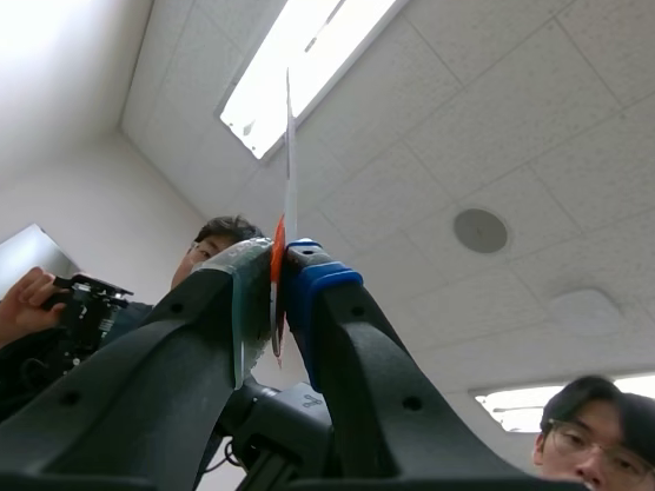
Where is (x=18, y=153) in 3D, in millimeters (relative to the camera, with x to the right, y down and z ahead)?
(-1311, -390, 1917)

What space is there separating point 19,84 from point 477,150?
1.57 meters

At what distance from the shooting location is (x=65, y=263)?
224.6 centimetres

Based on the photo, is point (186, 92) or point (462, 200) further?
point (186, 92)

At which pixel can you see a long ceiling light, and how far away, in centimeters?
[317,46], 146.4 centimeters

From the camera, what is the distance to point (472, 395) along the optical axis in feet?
7.54

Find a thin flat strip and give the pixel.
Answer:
(289,139)

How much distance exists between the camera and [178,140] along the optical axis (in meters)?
2.21

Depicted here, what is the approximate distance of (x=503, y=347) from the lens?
1.97 m

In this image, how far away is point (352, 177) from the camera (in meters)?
1.78

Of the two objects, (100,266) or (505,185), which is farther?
(100,266)

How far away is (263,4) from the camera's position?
1.48 m

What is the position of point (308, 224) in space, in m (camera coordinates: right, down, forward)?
(-0.089, -0.097, 2.110)

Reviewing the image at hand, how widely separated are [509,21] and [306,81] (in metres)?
0.68

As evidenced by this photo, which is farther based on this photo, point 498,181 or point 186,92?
point 186,92

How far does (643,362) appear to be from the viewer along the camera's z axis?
1627mm

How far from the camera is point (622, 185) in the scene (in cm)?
127.3

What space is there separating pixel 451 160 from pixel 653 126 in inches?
21.59

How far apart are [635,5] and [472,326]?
1.31 meters
